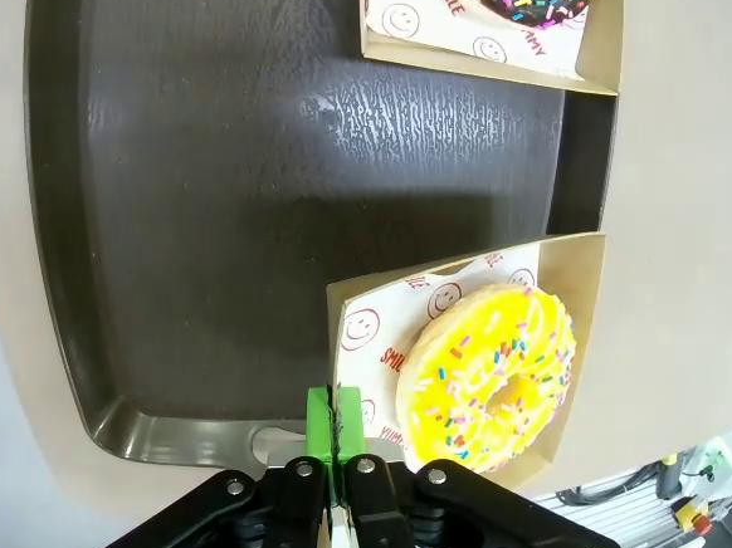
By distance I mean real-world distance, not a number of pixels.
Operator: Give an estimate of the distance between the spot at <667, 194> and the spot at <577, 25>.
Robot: That's roughly 143 millimetres.
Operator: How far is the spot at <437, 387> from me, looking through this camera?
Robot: 166 millimetres.
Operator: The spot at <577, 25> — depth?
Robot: 197 millimetres or so.
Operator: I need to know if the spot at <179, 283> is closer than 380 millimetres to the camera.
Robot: yes
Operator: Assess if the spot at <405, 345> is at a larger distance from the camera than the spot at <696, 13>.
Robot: no
